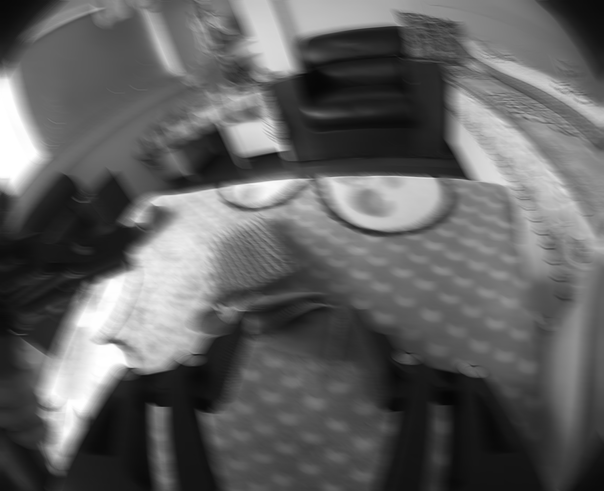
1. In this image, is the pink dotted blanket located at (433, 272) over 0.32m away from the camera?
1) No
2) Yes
1
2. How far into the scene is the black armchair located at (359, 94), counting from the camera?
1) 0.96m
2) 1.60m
1
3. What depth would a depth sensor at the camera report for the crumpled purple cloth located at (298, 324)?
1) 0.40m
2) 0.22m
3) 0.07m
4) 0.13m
4
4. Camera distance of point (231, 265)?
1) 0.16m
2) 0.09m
1
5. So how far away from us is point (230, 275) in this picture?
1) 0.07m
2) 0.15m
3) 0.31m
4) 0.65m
2
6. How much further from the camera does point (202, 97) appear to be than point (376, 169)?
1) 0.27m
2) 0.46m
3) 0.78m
1
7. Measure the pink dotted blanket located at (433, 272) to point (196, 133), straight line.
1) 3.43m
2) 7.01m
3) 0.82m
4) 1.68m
4
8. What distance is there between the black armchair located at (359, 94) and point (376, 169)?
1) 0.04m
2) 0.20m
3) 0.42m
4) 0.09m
3
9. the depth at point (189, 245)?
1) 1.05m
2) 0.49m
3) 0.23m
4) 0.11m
3
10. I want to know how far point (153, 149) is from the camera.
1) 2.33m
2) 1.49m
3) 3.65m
2
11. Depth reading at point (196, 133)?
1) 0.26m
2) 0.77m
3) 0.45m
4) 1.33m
4
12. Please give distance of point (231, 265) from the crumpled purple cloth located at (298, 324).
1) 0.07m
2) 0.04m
1
